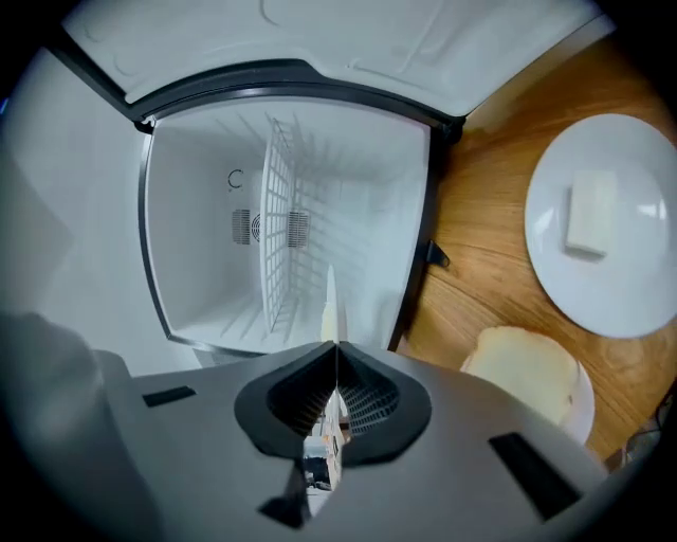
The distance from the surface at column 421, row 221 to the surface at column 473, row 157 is 11.8 cm.
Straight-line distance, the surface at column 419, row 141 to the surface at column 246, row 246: 42.8 cm.
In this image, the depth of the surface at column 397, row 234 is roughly 25.4 cm.
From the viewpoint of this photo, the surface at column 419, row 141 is 18.0 cm away.
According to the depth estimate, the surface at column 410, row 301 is 24.9 cm from the camera.
